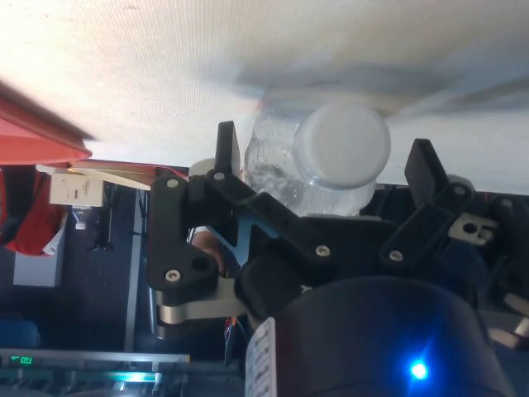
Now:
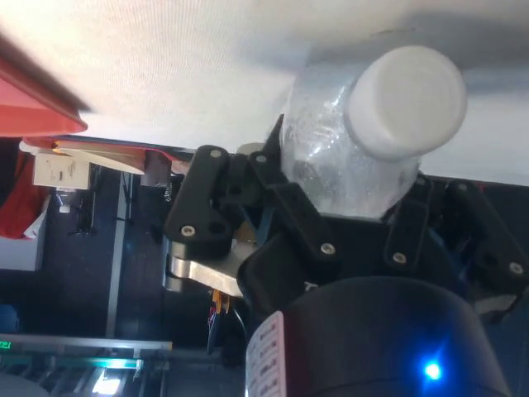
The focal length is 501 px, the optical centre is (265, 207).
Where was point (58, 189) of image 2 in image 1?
[74, 207]
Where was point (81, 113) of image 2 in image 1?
[86, 142]
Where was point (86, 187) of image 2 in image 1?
[100, 204]
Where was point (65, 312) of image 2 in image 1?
[84, 326]
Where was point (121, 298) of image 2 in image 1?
[139, 312]
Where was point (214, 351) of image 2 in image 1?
[231, 362]
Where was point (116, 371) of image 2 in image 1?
[135, 385]
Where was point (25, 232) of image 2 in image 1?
[44, 249]
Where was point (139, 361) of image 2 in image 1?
[157, 375]
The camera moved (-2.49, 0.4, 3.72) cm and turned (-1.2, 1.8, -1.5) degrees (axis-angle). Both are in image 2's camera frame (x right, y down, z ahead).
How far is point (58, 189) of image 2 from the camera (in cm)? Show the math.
Match in image 1: (74, 207)
Lens distortion: small
Corrected for the turn = (74, 207) rotated by (1.2, -1.8, 1.5) degrees = (56, 191)
Shift in x = 56 - 58 = -2 px, too small to triangulate
Estimated depth ~ 169.5 cm
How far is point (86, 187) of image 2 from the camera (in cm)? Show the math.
Match in image 1: (100, 204)
Lens distortion: small
Corrected for the turn = (100, 204) rotated by (1.2, -1.8, 1.5) degrees = (83, 189)
Shift in x = 83 - 86 = -3 px, too small to triangulate
Estimated depth ~ 148.9 cm
